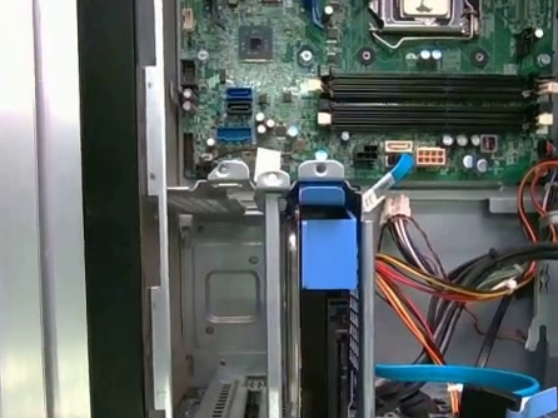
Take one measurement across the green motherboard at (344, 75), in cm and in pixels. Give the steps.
Physical span ≈ 24.0 cm
Opposite edges: (179, 75), (549, 75)
Span in pixels = 549 − 179 = 370 px
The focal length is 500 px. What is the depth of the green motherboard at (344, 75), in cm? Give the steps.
Depth = focal length × physical span ÷ span in pixels = 500 × 24.0 ÷ 370 = 32.4 cm
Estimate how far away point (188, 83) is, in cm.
31.0
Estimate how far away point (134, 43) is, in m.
0.167
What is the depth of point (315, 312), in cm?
19.5
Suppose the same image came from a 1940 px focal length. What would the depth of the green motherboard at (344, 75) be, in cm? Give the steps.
Depth = focal length × physical span ÷ span in pixels = 1940 × 24.0 ÷ 370 = 125.8 cm
